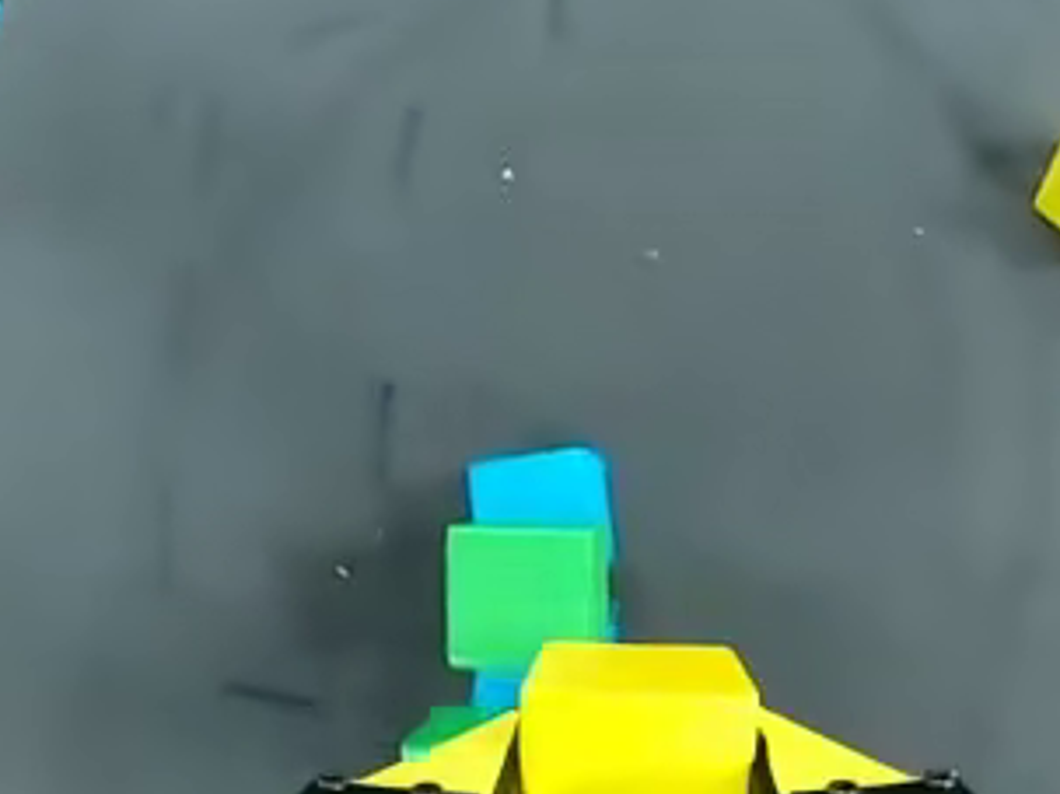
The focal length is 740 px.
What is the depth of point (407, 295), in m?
0.211
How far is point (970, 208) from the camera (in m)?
0.199
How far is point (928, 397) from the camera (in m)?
0.198
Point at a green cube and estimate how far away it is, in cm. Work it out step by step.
Pixel: (523, 585)
Endpoints: (446, 598), (606, 598)
Size in the image = 606 - 446 = 160 px
True size ≈ 3.3 cm
Distance = focal length × true size / size in the image = 740 × 3.3 / 160 = 15.3 cm
